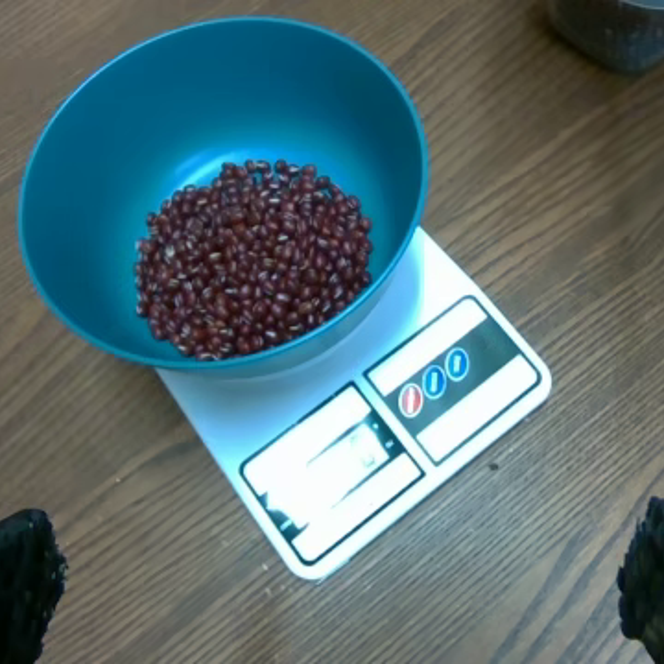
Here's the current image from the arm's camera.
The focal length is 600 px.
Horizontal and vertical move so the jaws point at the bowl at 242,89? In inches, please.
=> Left: 2 inches, then up: 2 inches.
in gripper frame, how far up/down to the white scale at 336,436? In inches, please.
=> Down: 4 inches.
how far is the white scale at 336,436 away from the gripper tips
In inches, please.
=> About 7 inches.
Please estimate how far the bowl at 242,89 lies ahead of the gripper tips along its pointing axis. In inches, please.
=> About 10 inches.
